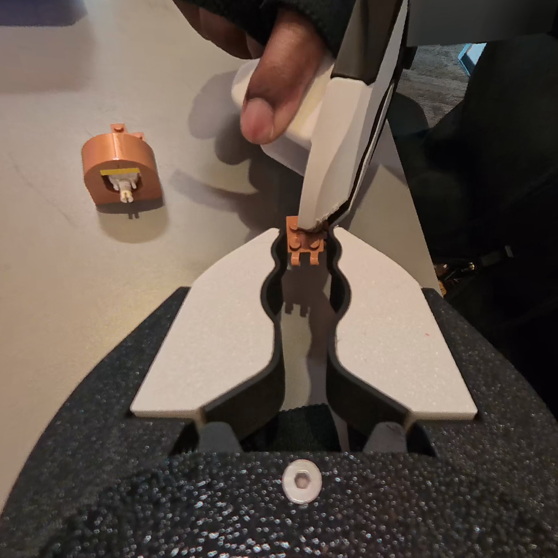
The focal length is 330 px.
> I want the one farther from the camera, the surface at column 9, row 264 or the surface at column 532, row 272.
The surface at column 532, row 272.
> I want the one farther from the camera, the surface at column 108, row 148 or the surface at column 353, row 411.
The surface at column 108, row 148.
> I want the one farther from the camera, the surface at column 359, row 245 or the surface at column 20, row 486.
The surface at column 359, row 245.
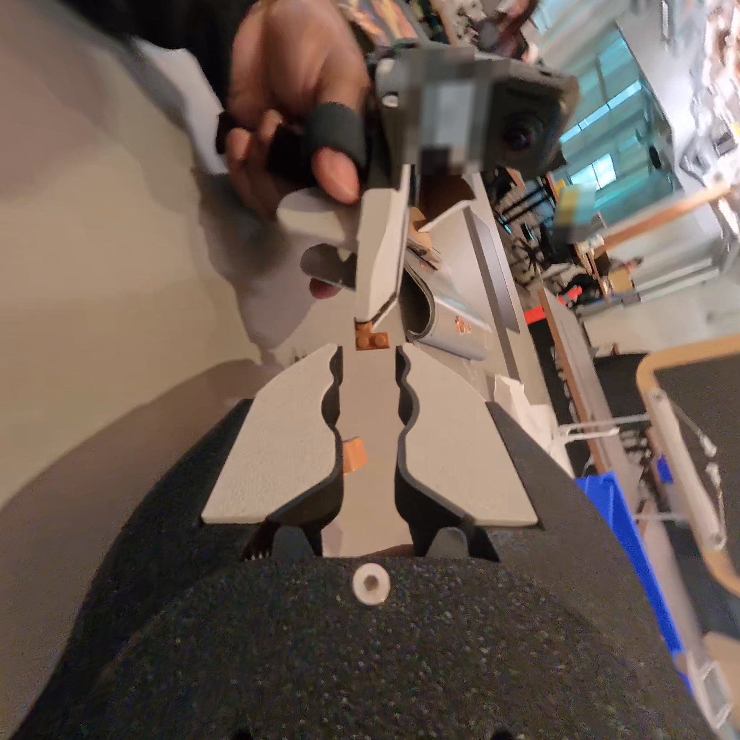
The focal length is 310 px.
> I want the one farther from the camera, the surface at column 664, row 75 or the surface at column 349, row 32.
The surface at column 664, row 75.
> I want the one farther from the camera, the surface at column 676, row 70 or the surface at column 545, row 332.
The surface at column 676, row 70.
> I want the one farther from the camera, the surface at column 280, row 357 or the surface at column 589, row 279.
The surface at column 589, row 279.
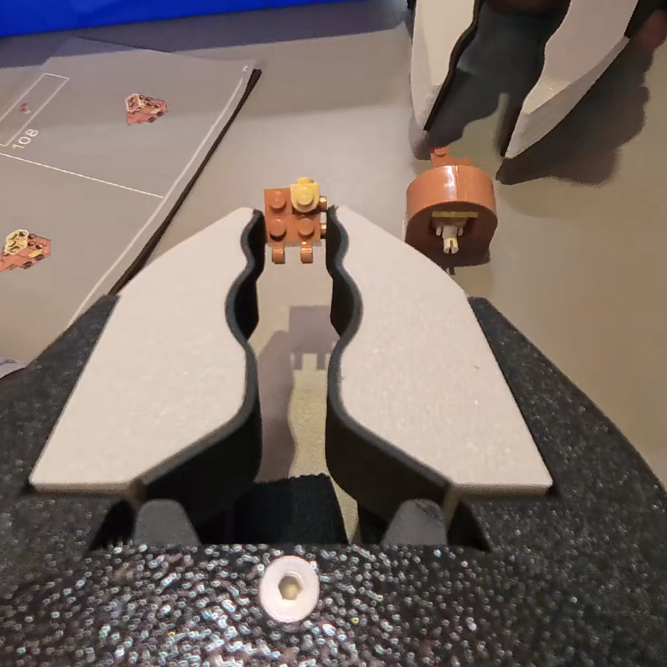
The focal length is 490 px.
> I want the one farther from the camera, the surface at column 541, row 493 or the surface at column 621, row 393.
The surface at column 621, row 393.
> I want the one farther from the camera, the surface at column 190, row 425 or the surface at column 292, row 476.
The surface at column 292, row 476.
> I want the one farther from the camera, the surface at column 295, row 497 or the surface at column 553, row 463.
The surface at column 295, row 497.
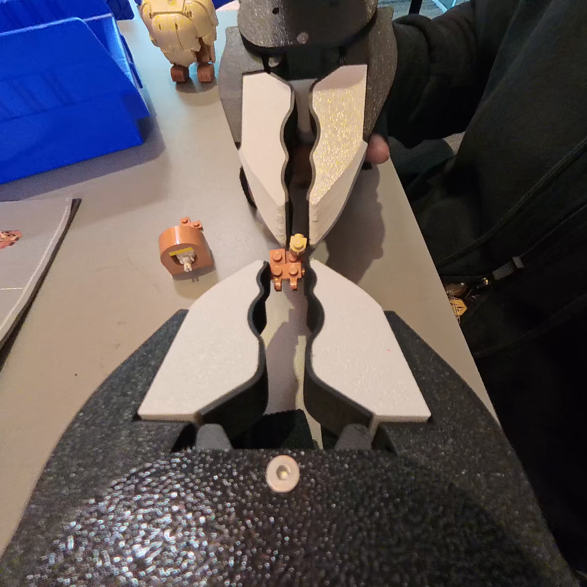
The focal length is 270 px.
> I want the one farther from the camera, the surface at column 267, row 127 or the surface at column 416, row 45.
The surface at column 416, row 45.
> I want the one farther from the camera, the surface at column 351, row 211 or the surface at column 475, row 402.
The surface at column 351, row 211.
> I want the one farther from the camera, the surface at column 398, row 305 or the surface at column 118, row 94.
The surface at column 118, row 94.
